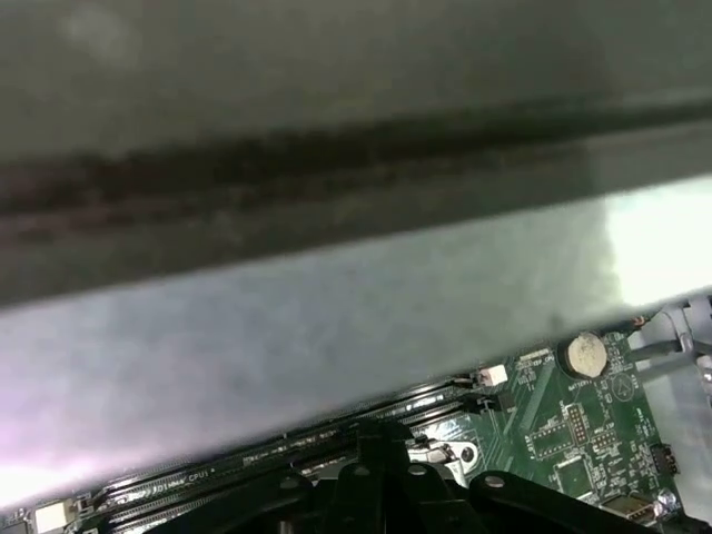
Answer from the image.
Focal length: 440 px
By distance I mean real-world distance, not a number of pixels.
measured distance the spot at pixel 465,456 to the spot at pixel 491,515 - 7.9 cm
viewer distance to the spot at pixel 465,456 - 17.4 cm
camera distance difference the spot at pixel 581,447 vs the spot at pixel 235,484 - 3.7 cm
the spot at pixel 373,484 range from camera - 10.2 cm
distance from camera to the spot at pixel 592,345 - 19.2 cm
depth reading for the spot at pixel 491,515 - 9.8 cm
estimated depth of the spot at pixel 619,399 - 19.7 cm
